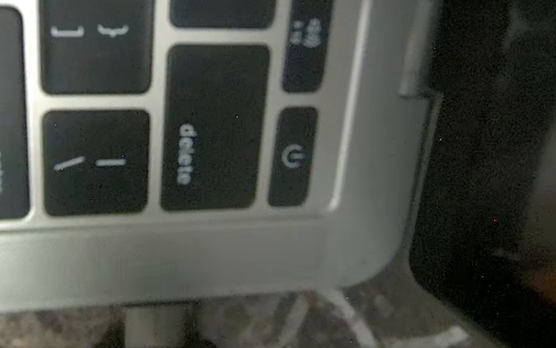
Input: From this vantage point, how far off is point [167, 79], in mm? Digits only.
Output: 65
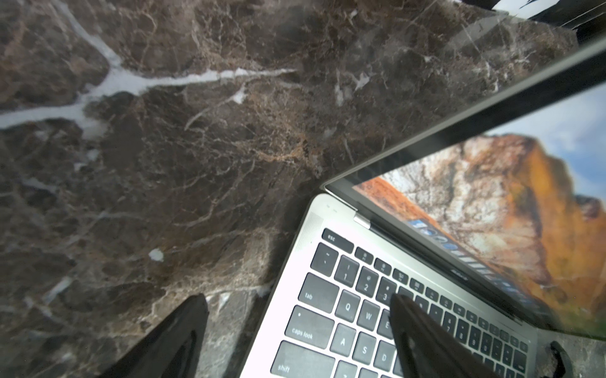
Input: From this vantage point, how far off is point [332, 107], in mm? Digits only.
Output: 158
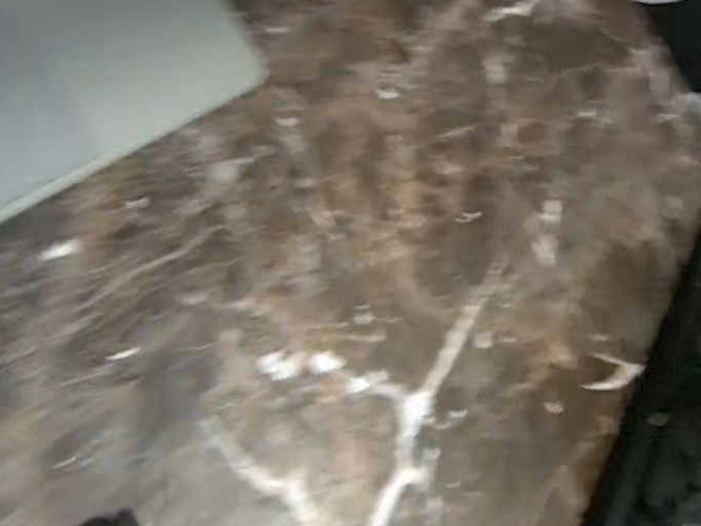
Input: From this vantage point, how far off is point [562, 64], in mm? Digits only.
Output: 468
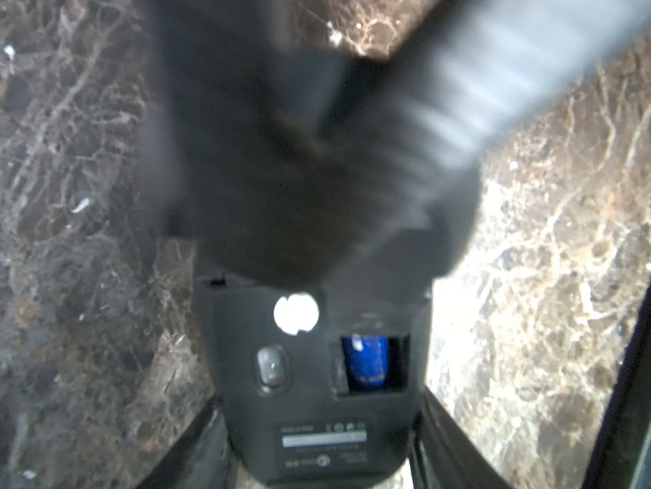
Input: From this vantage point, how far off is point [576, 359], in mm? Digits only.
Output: 114
